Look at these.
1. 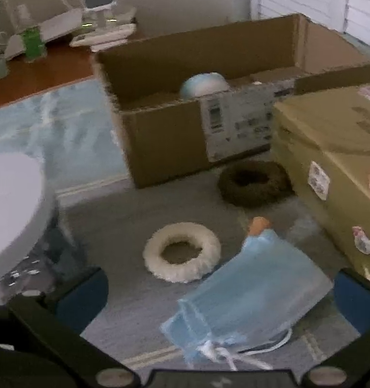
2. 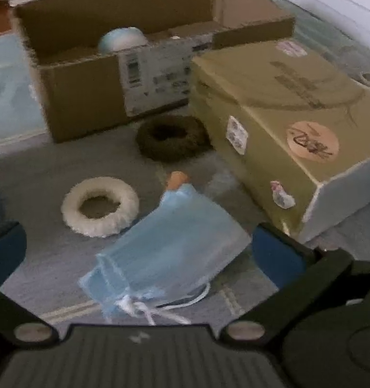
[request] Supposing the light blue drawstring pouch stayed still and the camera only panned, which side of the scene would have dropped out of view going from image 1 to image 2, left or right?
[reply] Left
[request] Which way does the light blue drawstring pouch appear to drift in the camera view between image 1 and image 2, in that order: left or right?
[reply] Left
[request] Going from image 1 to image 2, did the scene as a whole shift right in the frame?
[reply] No
